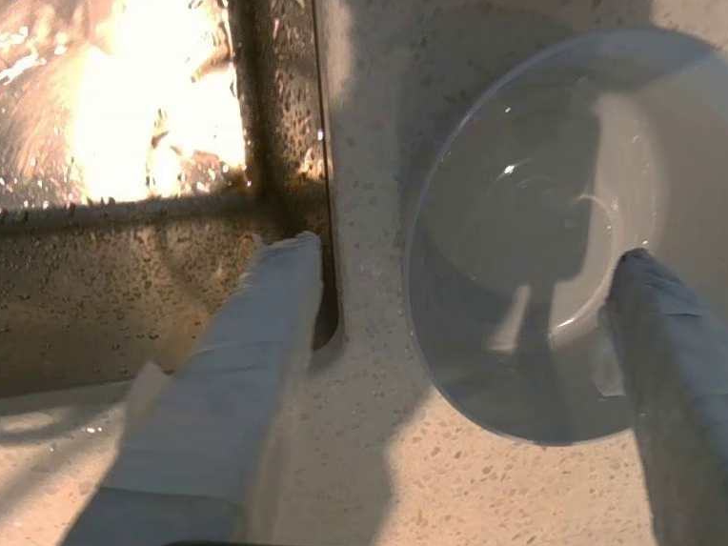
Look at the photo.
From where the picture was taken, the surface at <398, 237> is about 22cm away.
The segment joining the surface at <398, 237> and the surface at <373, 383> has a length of 6cm.
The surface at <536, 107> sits 22cm from the camera.
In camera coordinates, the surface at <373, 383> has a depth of 23cm.
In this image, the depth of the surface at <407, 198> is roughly 22cm.
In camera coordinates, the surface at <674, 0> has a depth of 22cm.
